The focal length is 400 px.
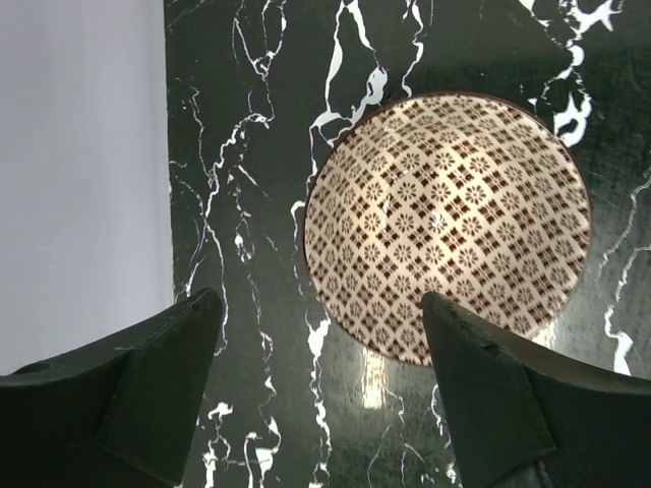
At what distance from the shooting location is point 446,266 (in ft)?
0.70

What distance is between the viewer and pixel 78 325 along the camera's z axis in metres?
0.24

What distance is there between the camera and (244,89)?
24.9cm

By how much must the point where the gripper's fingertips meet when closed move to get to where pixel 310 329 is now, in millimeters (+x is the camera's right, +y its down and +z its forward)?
(-9, 36, 117)

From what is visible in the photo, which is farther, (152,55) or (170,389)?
(152,55)

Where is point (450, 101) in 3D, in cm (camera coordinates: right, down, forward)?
(4.7, -5.6, 15.1)

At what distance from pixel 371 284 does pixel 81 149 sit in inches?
7.22

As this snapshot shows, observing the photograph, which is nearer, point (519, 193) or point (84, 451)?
point (84, 451)

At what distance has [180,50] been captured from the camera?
10.06 inches

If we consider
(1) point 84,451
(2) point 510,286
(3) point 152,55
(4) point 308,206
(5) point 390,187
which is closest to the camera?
(1) point 84,451

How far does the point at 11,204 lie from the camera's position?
0.635 ft

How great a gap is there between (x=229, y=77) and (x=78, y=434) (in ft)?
0.77

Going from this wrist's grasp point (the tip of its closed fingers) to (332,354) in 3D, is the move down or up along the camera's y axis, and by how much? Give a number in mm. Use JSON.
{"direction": "down", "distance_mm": 52}

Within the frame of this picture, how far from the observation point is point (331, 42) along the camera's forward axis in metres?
0.23

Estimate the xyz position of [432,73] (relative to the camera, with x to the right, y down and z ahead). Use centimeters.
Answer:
(5.9, -9.7, 22.0)

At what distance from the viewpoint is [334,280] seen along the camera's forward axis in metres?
0.19

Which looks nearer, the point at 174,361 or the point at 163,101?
the point at 174,361

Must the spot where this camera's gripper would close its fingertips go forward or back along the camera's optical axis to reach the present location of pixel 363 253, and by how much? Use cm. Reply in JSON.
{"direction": "forward", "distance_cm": 6.1}

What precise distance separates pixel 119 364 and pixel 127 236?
0.21 metres

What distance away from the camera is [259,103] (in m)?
0.25

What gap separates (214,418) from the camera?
30.1 centimetres

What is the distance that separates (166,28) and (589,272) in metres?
0.30

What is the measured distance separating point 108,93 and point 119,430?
23.1cm

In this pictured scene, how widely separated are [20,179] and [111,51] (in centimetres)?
9.9

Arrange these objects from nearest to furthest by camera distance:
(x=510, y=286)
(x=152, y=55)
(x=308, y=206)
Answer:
(x=308, y=206)
(x=510, y=286)
(x=152, y=55)

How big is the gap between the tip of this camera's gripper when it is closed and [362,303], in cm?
4.9

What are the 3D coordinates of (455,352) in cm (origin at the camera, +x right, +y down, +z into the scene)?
(3.7, 3.0, 11.4)
